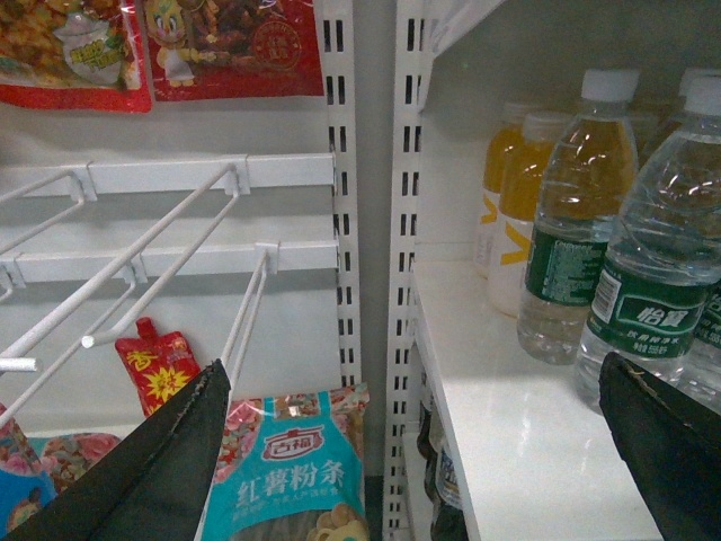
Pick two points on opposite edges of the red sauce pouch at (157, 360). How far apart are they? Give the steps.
Actual size ≈ 8.7 cm
Edge pixels: (128, 374), (188, 346)
Apparent size = √((188 − 128)² + (374 − 346)²) = 66 px
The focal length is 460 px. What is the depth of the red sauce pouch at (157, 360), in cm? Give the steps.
Depth = focal length × actual size / apparent size = 460 × 8.7 / 66 = 60.6 cm
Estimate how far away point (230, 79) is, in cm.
39.1
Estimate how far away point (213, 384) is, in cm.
9.2
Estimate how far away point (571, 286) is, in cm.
34.1
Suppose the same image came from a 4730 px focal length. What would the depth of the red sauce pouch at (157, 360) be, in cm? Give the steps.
Depth = focal length × actual size / apparent size = 4730 × 8.7 / 66 = 623.5 cm
